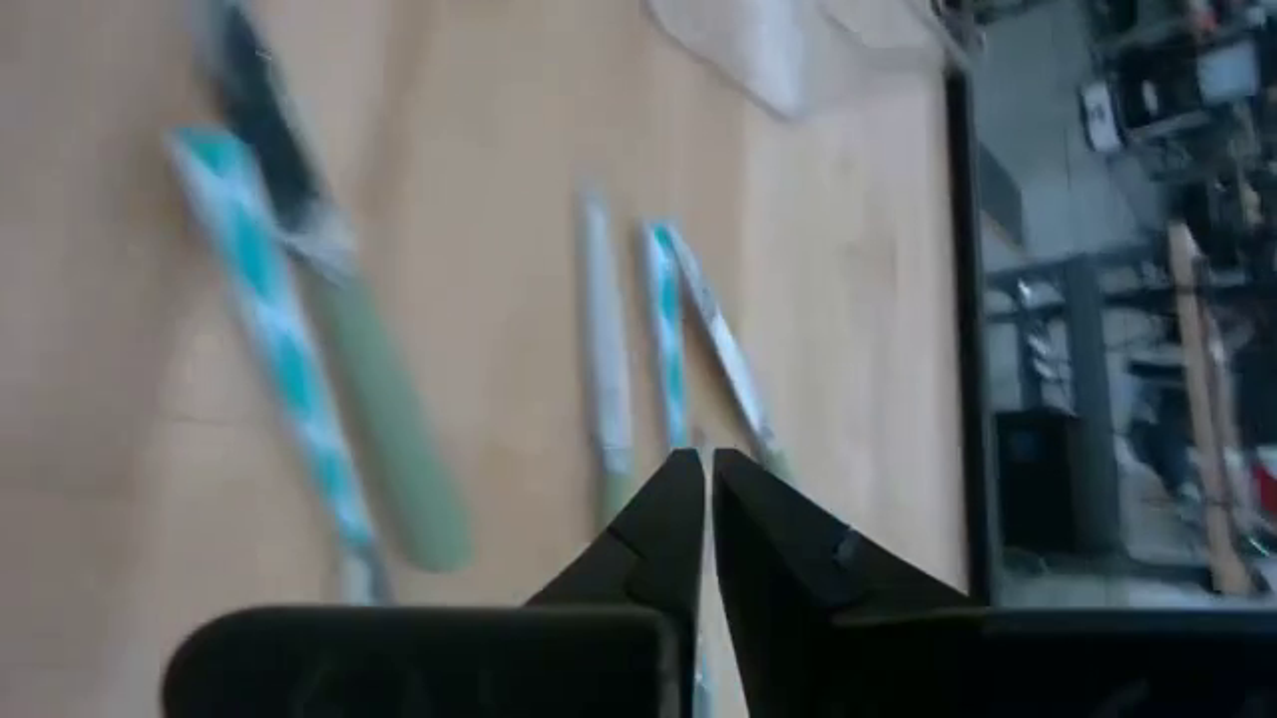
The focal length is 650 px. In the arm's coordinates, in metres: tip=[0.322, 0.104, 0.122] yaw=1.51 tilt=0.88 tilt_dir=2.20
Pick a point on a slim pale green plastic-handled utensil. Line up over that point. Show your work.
Slim pale green plastic-handled utensil: pixel (427, 507)
Spot straight below the gripper: (393, 467)
Error right in the picture ≈ 0.012 m
Error up in the picture ≈ -0.012 m
Picture right, in the arm's axes = (cos(yaw), sin(yaw)) = (cos(1.51), sin(1.51)) = (0.061, 0.998)
Picture up, in the arm's axes = (-sin(yaw), cos(yaw)) = (-0.998, 0.061)
Move = error right × picture right + error up × picture up = 0.012 × (0.061, 0.998) + (-0.012) × (-0.998, 0.061) = (0.013, 0.011) m
New position = tip + move = (0.322, 0.104) + (0.013, 0.011) = (0.335, 0.115) m
Distance to move = √(0.013² + 0.011²) = 0.017 m
Lined up to begin with (within 0.02 m)? 0.017 < 0.02, so yes
